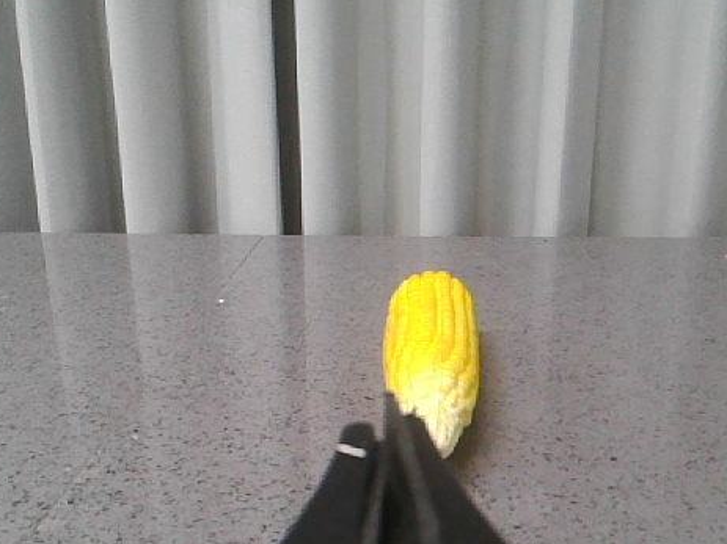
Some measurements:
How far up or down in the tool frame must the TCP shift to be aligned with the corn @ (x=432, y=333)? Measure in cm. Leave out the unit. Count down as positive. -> 9.3
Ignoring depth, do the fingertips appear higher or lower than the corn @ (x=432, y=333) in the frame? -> lower
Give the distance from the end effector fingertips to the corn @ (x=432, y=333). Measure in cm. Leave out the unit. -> 26.4
